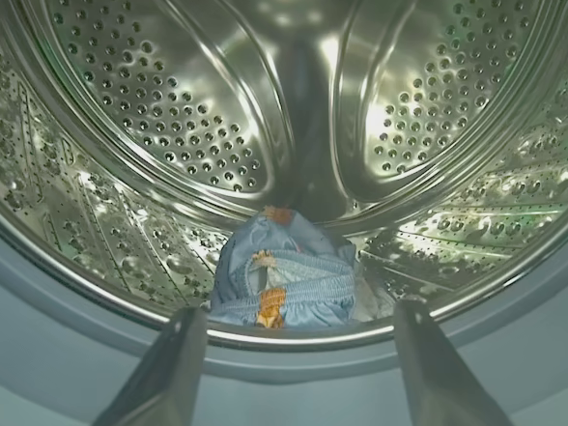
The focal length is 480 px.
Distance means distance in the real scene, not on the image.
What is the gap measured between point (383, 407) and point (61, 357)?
0.456ft

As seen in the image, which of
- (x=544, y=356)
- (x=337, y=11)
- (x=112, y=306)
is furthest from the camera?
(x=337, y=11)

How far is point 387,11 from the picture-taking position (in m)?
0.395

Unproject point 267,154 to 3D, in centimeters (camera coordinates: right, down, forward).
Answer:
(-1.4, -5.3, 43.8)

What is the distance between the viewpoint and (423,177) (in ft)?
1.536

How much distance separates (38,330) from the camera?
196mm

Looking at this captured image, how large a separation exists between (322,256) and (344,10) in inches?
8.08

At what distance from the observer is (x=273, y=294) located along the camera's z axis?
12.81 inches

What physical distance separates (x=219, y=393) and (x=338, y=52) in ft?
0.990

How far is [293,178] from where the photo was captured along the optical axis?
0.450m

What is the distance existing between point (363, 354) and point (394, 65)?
27.7cm

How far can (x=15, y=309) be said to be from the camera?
0.194 m

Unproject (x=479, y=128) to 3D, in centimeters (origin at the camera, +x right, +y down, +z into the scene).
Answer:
(18.7, -7.9, 44.4)

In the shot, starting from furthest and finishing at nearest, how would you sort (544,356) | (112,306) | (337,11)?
(337,11) → (112,306) → (544,356)

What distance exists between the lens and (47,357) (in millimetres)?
189

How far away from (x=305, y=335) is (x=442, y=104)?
27.8 centimetres

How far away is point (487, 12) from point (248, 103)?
216mm

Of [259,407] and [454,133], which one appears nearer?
[259,407]

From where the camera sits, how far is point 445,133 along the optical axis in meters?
0.450

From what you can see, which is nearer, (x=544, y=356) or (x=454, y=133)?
(x=544, y=356)

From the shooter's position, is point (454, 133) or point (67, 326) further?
point (454, 133)

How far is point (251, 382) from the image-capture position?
229 mm

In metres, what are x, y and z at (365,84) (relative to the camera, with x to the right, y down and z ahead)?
(0.074, -0.114, 0.426)
